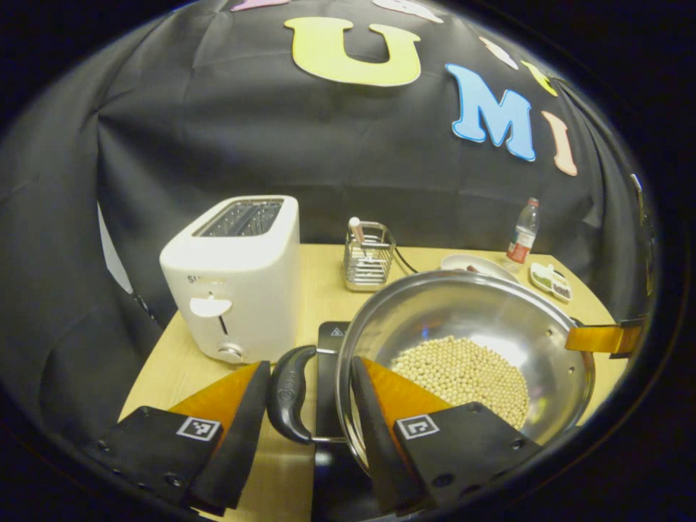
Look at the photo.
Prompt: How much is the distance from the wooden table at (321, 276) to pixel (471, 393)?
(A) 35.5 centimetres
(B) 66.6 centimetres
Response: (A) 35.5 centimetres

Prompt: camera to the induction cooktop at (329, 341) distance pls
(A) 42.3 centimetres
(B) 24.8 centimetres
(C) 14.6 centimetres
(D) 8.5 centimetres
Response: (B) 24.8 centimetres

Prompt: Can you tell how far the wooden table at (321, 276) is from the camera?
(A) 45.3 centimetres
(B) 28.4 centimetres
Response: (A) 45.3 centimetres

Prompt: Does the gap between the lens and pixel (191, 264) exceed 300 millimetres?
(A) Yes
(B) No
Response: (B) No

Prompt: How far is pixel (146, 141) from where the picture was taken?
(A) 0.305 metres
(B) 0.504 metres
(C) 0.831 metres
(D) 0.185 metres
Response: (A) 0.305 metres

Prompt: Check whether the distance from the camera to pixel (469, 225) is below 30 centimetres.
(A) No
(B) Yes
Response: (A) No

